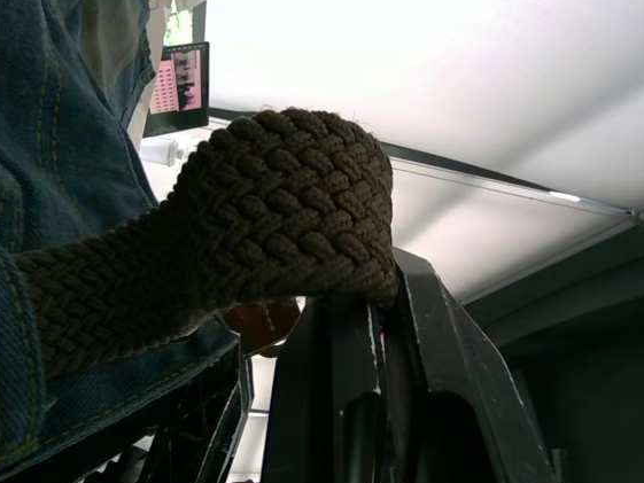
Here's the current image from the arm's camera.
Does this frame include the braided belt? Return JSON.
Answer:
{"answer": true}
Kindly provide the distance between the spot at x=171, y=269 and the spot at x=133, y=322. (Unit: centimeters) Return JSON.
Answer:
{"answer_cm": 1.3}
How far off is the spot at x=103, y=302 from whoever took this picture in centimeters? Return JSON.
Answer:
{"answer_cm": 8.3}
